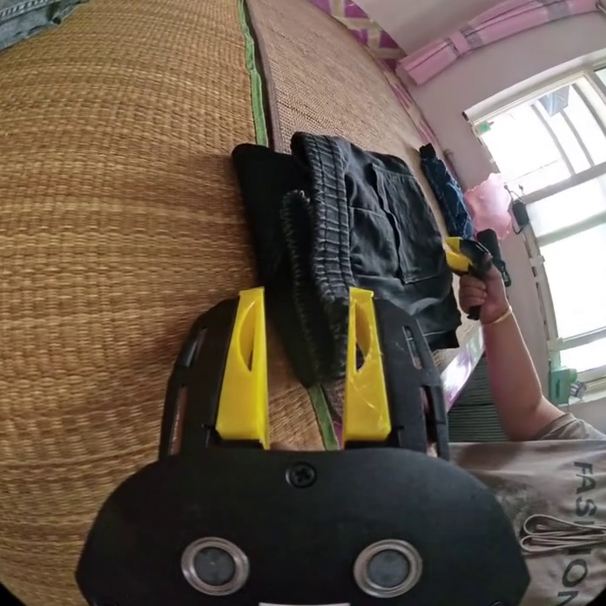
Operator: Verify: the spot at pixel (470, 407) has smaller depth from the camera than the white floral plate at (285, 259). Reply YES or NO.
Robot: I'd need a view that shows the white floral plate, and this one doesn't.
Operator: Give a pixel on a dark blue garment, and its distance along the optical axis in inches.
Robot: (445, 185), 38 inches
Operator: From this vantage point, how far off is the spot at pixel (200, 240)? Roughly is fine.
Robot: 10 inches
